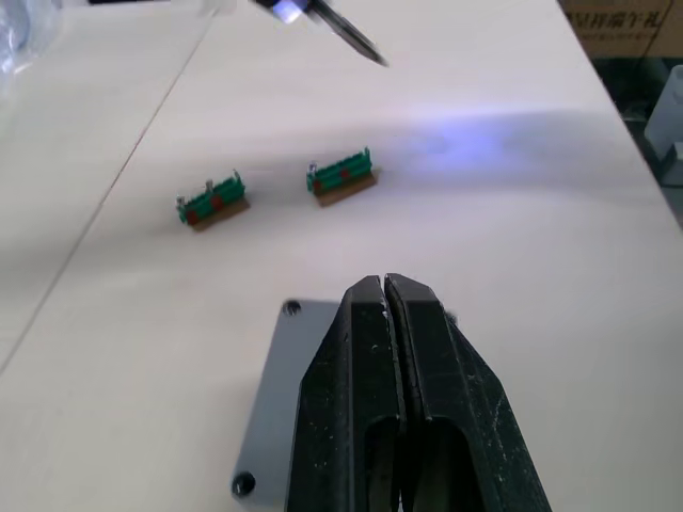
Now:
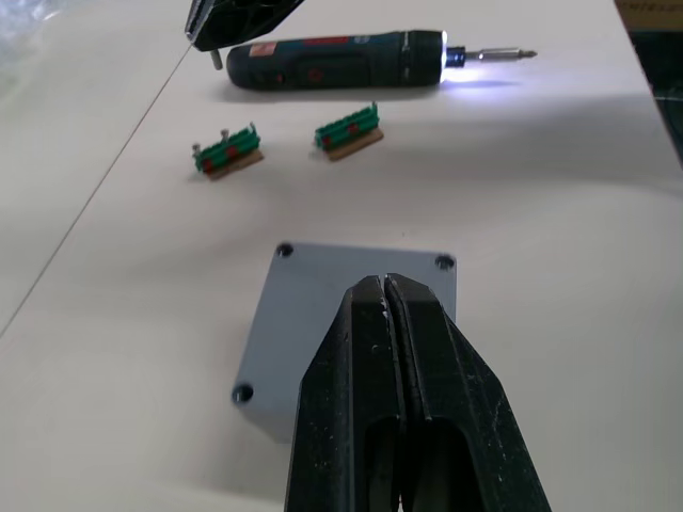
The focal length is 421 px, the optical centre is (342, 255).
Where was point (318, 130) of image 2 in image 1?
[309, 175]
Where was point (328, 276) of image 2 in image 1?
hidden
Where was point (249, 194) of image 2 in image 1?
[239, 247]
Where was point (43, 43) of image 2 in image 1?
[13, 93]
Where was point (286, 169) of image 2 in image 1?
[276, 218]
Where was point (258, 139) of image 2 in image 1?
[243, 187]
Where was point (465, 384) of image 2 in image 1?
on the gripper
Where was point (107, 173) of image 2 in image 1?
[85, 229]
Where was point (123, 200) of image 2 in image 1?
[103, 258]
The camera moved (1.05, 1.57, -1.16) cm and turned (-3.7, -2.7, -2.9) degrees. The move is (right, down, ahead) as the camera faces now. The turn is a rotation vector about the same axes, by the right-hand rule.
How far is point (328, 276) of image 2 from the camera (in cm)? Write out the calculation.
Match in image 1: hidden, so can't triangulate
Depth by eye ≈ 17.6 cm
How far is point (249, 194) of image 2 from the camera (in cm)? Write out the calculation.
Match in image 1: (239, 247)
Lens distortion: small
With the camera's turn undone = (239, 247) rotated by (3.7, 2.7, 2.9) degrees = (261, 215)
Parallax in y = 215 − 194 = 21 px
Pixels from centre = 215 − 255 = -40 px
Depth = (focal length × move down − pixels from centre × move ahead) ÷ parallax = (421 × 1.57 − (-40) × (-1.16)) ÷ 21 = (660.97 − 46.4) ÷ 21 = 614.57 ÷ 21 = 29.3 cm
